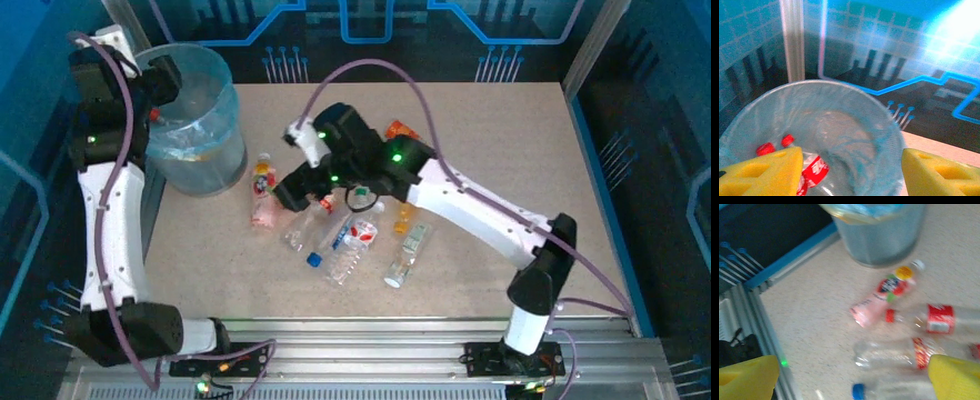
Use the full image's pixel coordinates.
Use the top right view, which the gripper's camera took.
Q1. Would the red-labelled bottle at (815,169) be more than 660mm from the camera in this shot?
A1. no

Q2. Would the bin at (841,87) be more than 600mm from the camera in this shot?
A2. no

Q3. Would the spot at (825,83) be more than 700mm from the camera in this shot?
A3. no

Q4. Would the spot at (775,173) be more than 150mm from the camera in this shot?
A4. no

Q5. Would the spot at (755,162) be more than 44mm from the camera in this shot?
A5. yes

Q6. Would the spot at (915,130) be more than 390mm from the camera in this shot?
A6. yes

